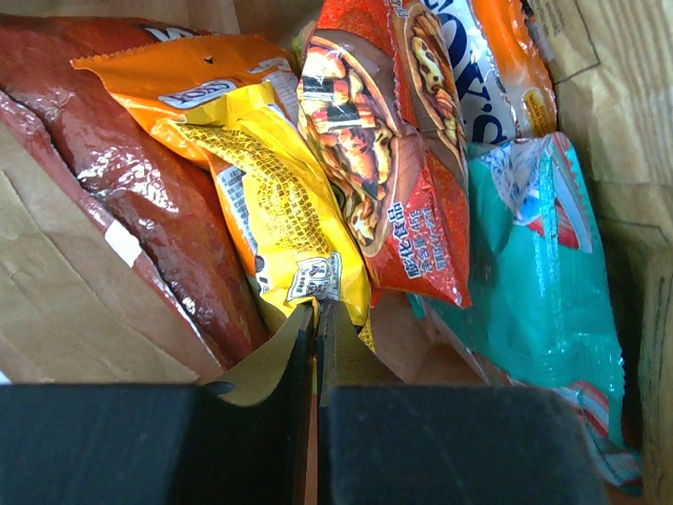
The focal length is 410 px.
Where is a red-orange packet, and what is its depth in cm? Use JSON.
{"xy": [382, 121], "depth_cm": 11.5}
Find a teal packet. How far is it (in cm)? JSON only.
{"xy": [538, 325], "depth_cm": 11.9}
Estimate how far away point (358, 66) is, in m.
0.12
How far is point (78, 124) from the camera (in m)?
0.14
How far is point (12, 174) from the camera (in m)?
0.20
